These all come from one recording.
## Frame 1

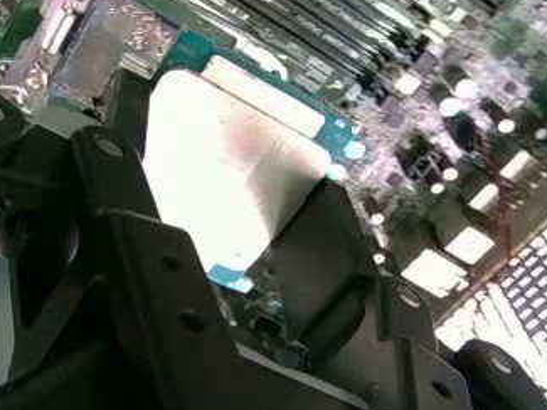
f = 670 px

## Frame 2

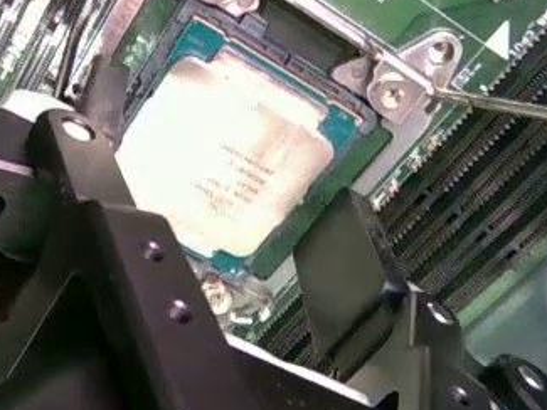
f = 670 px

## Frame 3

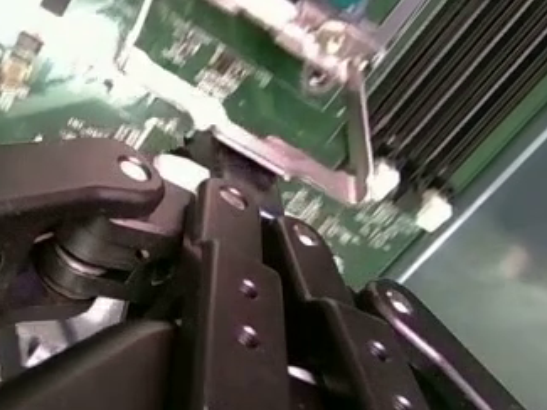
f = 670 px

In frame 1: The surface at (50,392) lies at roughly 7 centimetres from the camera.
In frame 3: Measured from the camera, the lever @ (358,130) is 20 centimetres away.
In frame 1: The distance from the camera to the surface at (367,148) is 29 centimetres.
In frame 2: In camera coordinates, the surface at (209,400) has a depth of 7 centimetres.
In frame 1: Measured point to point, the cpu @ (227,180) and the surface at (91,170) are 5 centimetres apart.
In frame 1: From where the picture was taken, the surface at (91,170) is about 10 centimetres away.
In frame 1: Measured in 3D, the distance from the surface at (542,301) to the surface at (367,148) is 9 centimetres.
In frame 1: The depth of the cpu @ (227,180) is 15 centimetres.
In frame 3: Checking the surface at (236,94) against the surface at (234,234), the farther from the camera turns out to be the surface at (236,94).
